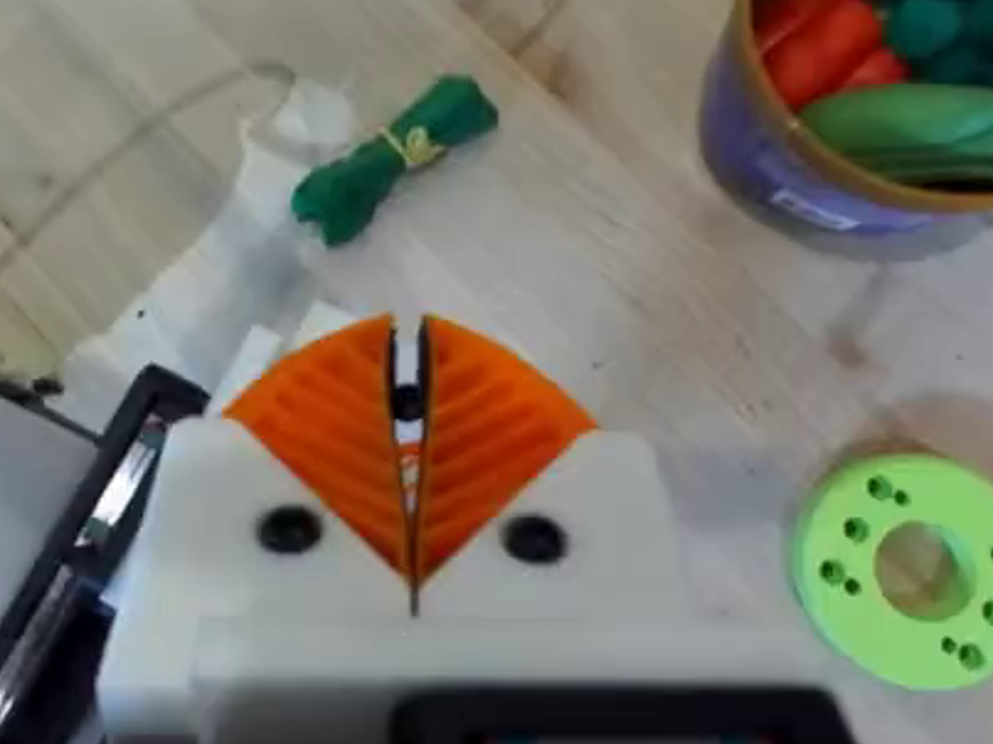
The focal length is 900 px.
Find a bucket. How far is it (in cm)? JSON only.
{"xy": [750, 126], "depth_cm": 33.4}
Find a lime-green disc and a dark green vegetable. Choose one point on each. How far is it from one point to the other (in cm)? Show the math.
Lime-green disc: at (925, 570), depth ≈ 36.7 cm
Dark green vegetable: at (393, 149), depth ≈ 39.8 cm
Offset across the image ≈ 28.0 cm
Depth offset = 39.8 - 36.7 = 3.1 cm
Distance = sqrt(offset across the image^2 + depth offset^2) = sqrt(28.0^2 + 3.1^2) = 28.2 cm
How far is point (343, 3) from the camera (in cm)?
43.4
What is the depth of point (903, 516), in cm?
35.4
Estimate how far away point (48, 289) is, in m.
0.424
